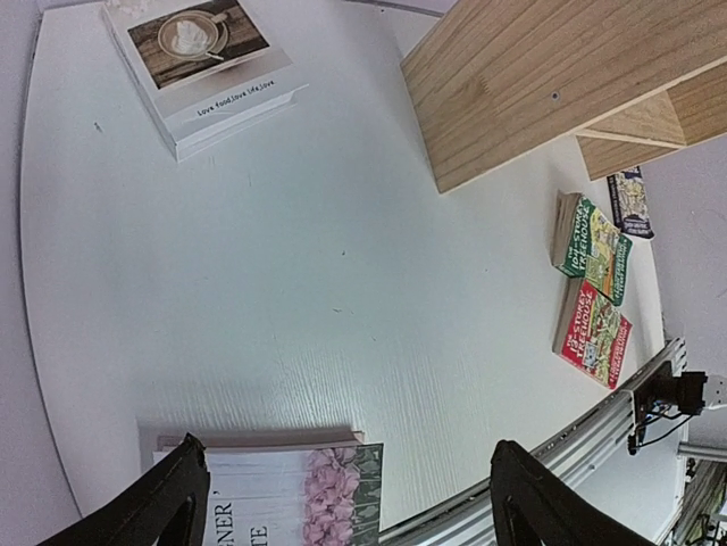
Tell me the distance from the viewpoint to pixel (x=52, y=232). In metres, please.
Maybe 0.304 m.
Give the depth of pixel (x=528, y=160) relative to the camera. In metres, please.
Depth: 0.566 m.
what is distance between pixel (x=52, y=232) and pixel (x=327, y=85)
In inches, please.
approx 14.0 in
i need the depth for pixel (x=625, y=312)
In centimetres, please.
63.2 cm.
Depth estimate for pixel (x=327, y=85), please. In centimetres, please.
It's about 44.3 cm away.
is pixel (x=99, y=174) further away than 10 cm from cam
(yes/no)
yes
